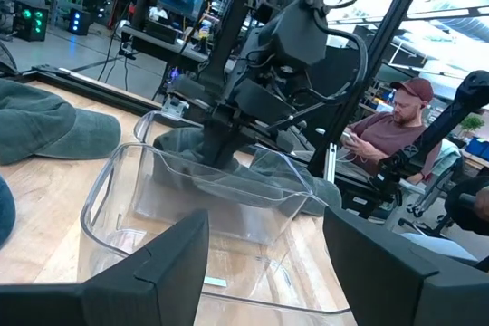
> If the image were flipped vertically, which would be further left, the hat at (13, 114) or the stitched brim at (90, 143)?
The hat.
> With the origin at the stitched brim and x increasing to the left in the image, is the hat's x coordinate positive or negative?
Positive.
